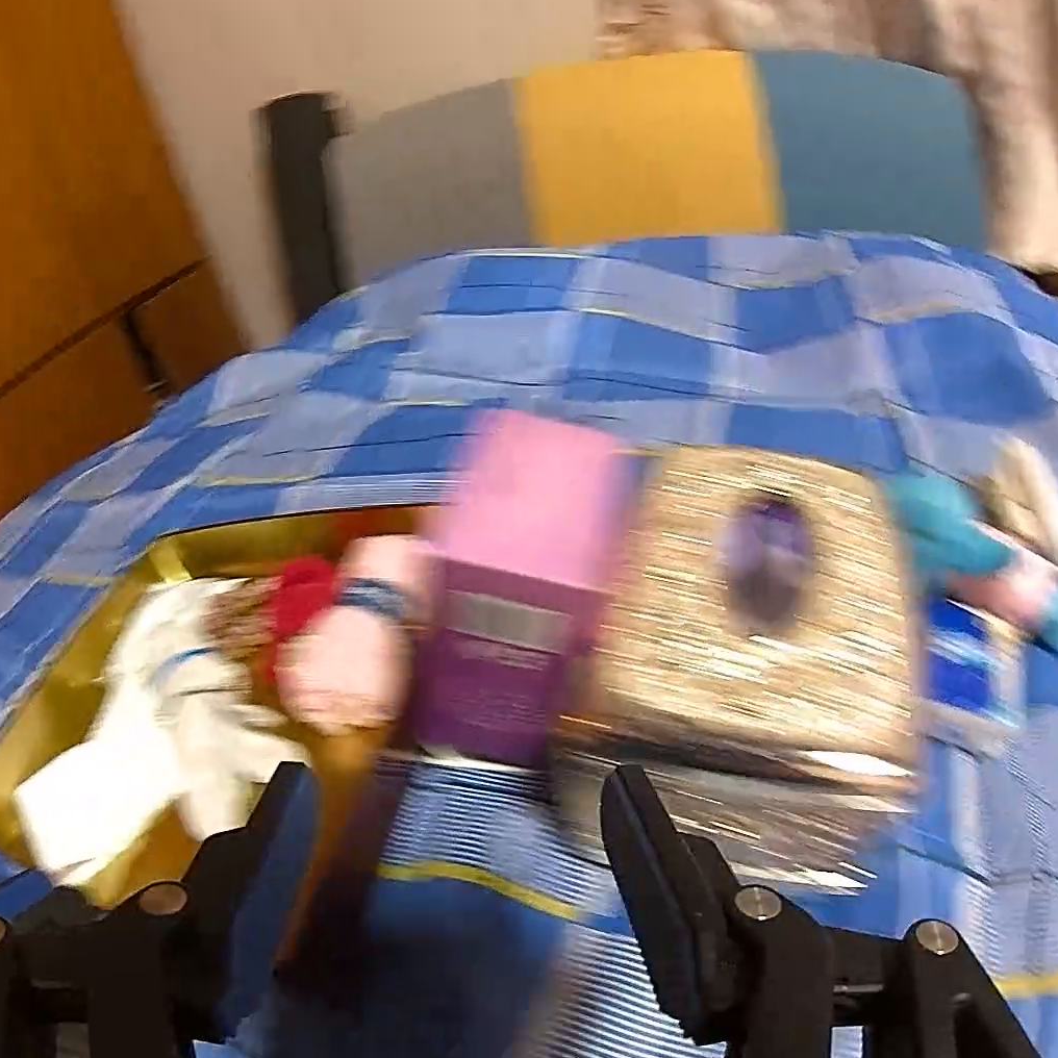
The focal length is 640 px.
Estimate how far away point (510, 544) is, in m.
0.214
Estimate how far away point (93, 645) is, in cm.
41.6
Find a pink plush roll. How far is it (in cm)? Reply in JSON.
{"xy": [344, 674], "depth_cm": 31.5}
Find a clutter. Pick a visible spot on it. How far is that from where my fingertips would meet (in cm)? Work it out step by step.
Where the fingertips would meet: pixel (463, 781), depth ≈ 12.9 cm
Clutter: pixel (528, 528), depth ≈ 21.9 cm
Ahead = object depth − fingertip depth = 21.9 − 12.9 = 9.0 cm
Right of the fingertips ≈ 2.3 cm
Down from the fingertips ≈ -6.3 cm
Straight-line distance = √(ahead² + right² + down²) = √(9.0² + 2.3² + (-6.3)²) = 11.2 cm
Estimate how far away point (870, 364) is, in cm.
50.6
